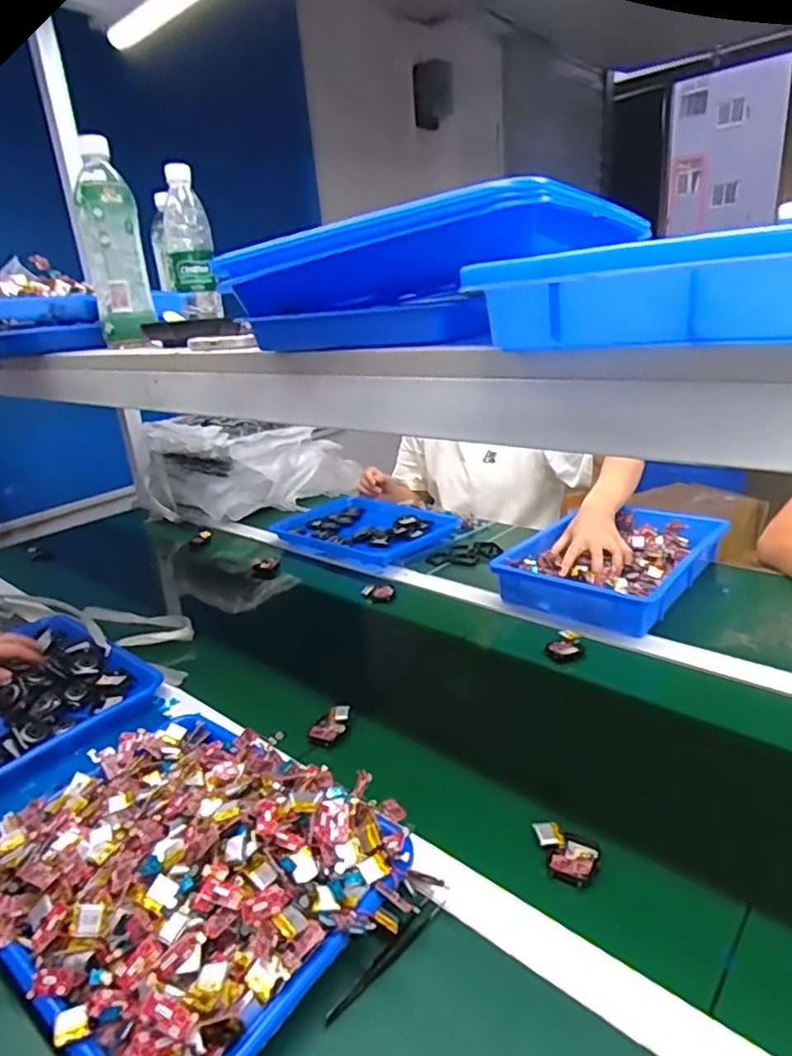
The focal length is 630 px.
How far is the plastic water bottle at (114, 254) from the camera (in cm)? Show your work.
Edges: (92, 134), (130, 347)
Actual size across the line of sight ≈ 24.9 cm
Apparent size = √((130 − 92)² + (347 − 134)²) = 216 px
Depth = focal length × actual size ÷ apparent size = 630 × 24.9 ÷ 216 = 72.6 cm
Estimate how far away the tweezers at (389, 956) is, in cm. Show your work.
Edges: (434, 904), (325, 1025)
Actual size across the line of sight ≈ 11.9 cm
Apparent size = √((434 − 325)² + (1025 − 904)²) = 163 px
Depth = focal length × actual size ÷ apparent size = 630 × 11.9 ÷ 163 = 46.0 cm
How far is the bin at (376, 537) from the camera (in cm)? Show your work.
Edges: (269, 530), (460, 521)
Actual size across the line of sight ≈ 38.8 cm
Apparent size = √((460 − 269)² + (530 − 521)²) = 191 px
Depth = focal length × actual size ÷ apparent size = 630 × 38.8 ÷ 191 = 128.0 cm
